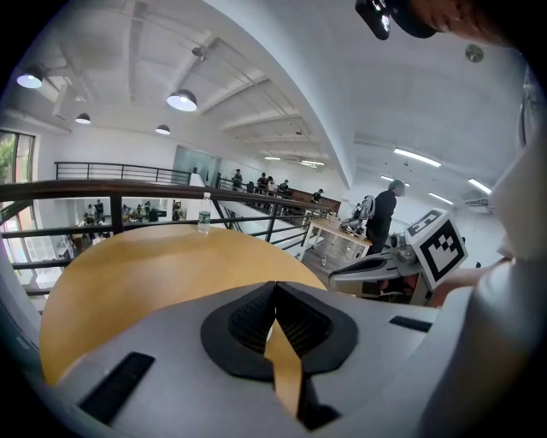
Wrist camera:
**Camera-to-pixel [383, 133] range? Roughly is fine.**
267 cm

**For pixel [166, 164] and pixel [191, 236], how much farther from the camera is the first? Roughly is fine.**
392 cm

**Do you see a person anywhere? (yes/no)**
yes

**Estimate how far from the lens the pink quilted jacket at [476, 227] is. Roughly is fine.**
can't see any pink quilted jacket

